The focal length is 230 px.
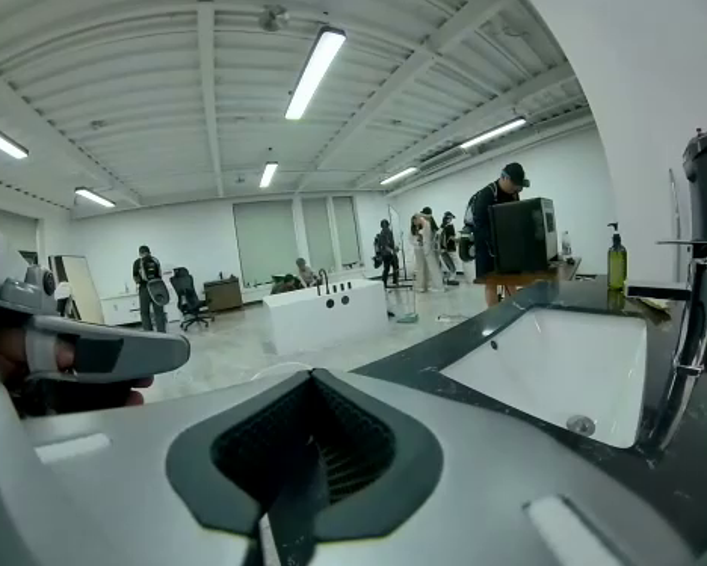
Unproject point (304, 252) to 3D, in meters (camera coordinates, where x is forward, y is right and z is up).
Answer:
(4.995, -1.099, 0.678)

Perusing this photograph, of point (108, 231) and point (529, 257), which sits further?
point (108, 231)

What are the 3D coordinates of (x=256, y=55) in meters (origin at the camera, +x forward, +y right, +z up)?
(1.352, -0.809, 2.069)

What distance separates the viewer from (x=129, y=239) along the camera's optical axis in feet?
11.479

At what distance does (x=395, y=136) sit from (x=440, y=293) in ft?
9.883

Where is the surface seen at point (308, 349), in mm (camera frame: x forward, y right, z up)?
(2605, -509, -789)

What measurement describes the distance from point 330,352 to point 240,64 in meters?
3.130

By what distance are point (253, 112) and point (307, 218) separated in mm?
2802

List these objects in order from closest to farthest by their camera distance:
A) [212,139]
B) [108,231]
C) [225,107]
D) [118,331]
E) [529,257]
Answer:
[118,331], [529,257], [225,107], [212,139], [108,231]

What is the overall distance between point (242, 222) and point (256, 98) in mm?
3022

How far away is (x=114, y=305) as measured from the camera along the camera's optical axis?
327.8cm

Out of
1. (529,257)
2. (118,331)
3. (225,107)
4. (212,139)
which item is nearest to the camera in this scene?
(118,331)

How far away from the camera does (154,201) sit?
11.796 ft

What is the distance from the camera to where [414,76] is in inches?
73.35

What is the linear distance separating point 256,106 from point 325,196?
9.712ft

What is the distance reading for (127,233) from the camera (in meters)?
3.467

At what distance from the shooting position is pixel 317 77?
1.514m

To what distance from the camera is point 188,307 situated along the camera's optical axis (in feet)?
12.276

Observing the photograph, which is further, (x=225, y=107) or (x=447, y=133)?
(x=447, y=133)

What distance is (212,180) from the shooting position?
12.196 feet

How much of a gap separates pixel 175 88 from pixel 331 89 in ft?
5.765

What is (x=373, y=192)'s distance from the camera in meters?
5.529

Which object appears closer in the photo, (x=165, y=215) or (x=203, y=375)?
(x=203, y=375)
